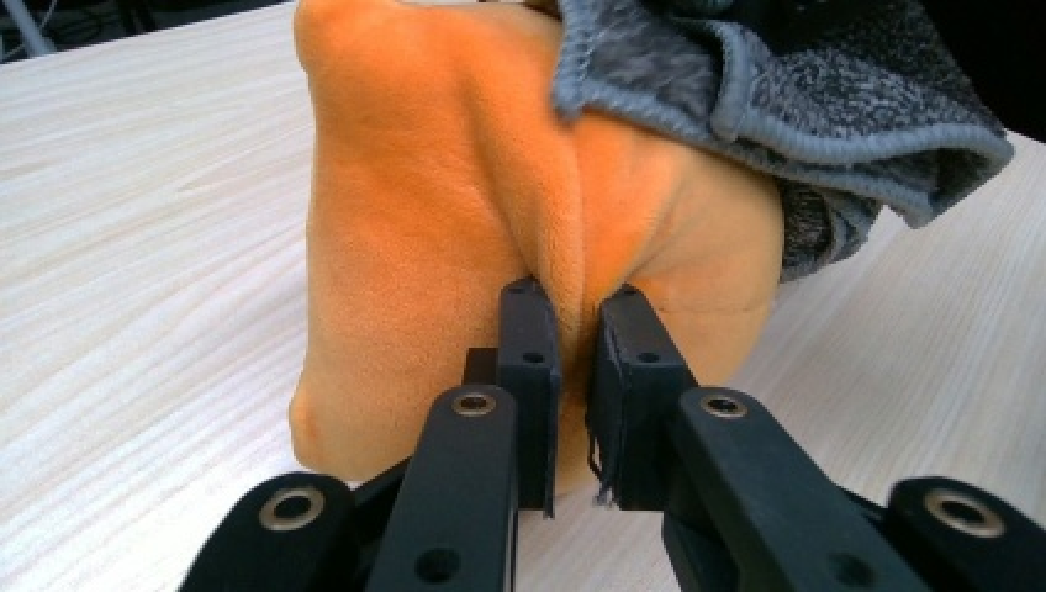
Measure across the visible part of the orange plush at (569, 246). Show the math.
Physical size ≈ 11.1 cm
Opposite edges: (309, 243), (780, 249)
Apparent size = sqrt((780 - 309)^2 + (249 - 243)^2) = 471 px
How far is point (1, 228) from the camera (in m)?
0.219
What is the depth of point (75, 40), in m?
1.598
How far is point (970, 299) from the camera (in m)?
0.238
